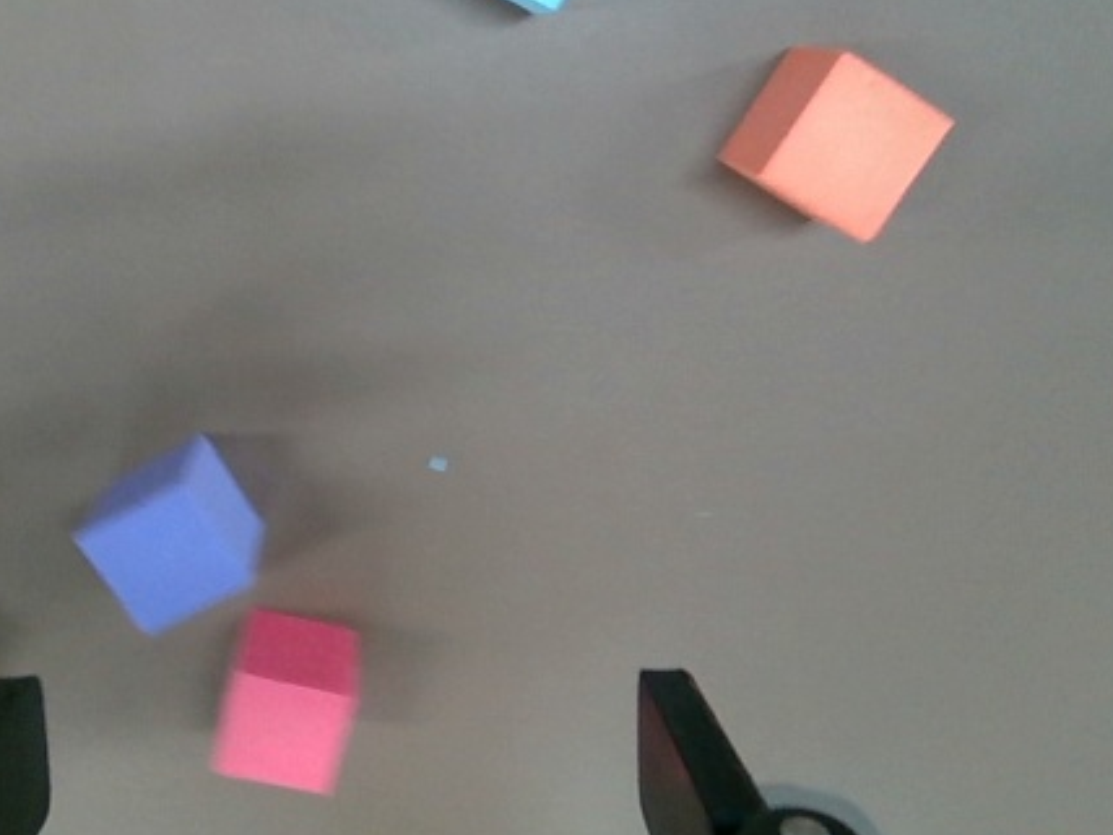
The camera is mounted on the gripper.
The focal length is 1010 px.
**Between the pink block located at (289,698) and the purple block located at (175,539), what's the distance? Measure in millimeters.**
It's about 103 millimeters.

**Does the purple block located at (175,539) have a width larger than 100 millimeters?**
No

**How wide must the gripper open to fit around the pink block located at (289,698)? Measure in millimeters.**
It measures about 64 millimeters.

